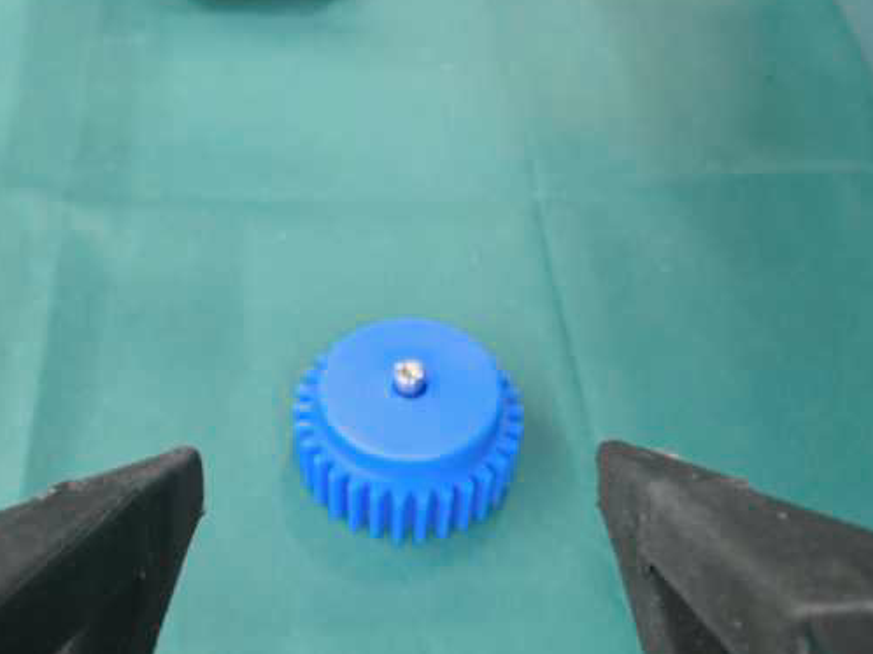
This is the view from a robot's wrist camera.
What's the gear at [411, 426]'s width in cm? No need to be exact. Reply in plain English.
Approximately 9 centimeters.
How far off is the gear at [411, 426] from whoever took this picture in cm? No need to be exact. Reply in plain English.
Looks like 42 centimeters.
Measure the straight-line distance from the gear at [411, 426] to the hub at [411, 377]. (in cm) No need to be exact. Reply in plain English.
It comes to 2 centimeters.
